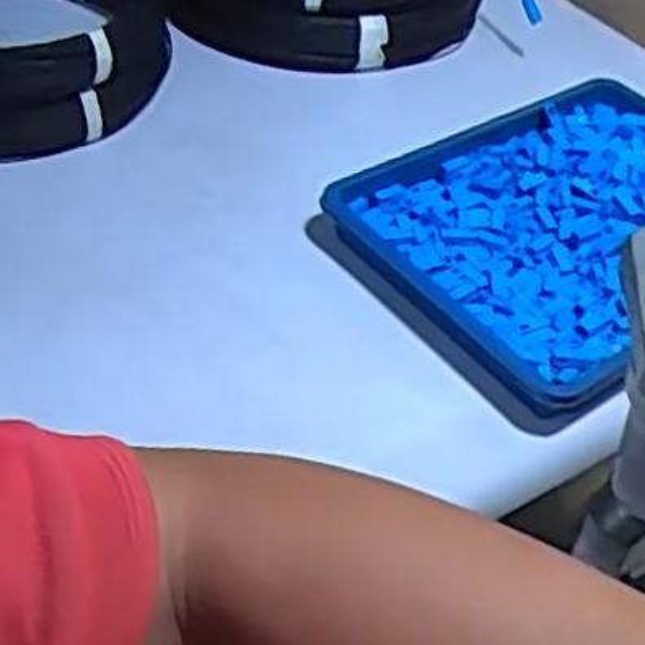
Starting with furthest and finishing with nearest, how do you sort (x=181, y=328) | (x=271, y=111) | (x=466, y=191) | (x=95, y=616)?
(x=271, y=111) → (x=466, y=191) → (x=181, y=328) → (x=95, y=616)

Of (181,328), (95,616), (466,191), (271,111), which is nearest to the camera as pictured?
(95,616)

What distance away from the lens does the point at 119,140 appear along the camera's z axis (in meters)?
0.818

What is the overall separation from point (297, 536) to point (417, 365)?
376mm

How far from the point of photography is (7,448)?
12.76 inches

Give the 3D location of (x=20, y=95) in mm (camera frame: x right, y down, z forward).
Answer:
(-209, -157, 734)

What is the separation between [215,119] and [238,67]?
75mm

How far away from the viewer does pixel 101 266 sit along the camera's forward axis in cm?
73.9

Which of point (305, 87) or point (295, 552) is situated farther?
point (305, 87)

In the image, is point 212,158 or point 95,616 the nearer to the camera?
point 95,616

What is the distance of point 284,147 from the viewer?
85.9 centimetres

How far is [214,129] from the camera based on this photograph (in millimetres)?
863

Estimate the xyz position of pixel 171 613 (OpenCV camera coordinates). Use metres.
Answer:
(-0.048, 0.092, 0.342)

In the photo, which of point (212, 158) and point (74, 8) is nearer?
point (212, 158)

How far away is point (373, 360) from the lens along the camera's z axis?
2.338 ft

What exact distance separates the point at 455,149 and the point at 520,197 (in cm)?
6.1

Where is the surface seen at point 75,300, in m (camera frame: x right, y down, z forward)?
(-0.167, -0.015, 0.724)

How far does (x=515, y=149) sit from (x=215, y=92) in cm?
25.0

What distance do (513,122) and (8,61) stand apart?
15.16 inches

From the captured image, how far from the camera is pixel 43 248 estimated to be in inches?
29.00

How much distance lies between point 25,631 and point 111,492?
0.158 ft

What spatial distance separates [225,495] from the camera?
1.180 ft

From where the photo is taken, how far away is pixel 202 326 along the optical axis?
725 millimetres
